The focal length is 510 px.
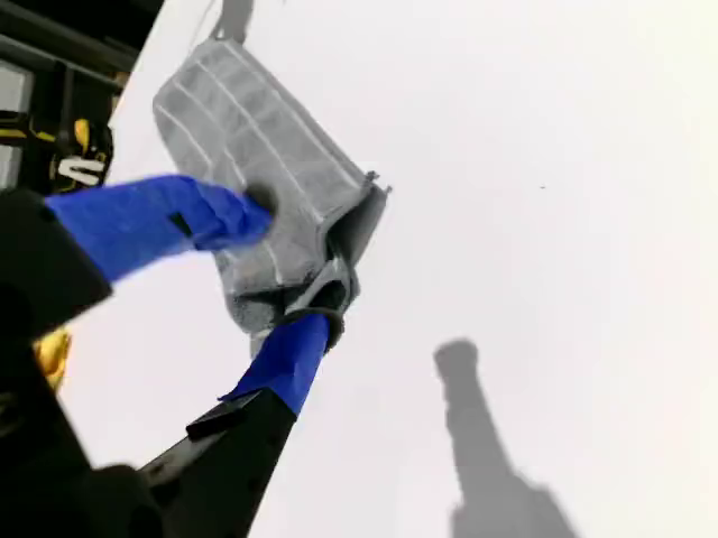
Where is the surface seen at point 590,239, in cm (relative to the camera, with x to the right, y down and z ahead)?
(7.6, -1.0, 17.0)

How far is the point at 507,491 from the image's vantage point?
168mm

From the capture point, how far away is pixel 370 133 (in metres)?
0.275

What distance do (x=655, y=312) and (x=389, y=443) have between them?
0.115m

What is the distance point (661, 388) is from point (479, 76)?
14.3cm

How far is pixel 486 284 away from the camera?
0.632 feet

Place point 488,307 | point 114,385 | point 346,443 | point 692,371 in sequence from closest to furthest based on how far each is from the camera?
point 692,371, point 488,307, point 346,443, point 114,385

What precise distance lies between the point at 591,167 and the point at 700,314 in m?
0.059

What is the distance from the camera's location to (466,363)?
0.191 meters

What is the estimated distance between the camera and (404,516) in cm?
19.6

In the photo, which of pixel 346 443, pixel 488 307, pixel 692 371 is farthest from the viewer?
pixel 346 443

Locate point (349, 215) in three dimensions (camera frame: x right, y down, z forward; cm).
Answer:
(-0.8, -2.9, 27.7)

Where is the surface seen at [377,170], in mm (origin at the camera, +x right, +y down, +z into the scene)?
(7, -51, 263)

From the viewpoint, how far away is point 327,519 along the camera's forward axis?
22.8cm

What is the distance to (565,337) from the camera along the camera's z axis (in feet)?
0.549

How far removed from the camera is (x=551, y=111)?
0.190 metres

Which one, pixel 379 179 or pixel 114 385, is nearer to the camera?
pixel 379 179

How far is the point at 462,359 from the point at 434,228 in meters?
0.059

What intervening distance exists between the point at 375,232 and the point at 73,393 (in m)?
0.455

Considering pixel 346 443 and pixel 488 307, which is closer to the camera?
pixel 488 307

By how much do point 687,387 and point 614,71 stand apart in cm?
10.8

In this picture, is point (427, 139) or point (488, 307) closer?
point (488, 307)

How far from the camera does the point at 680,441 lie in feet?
0.458
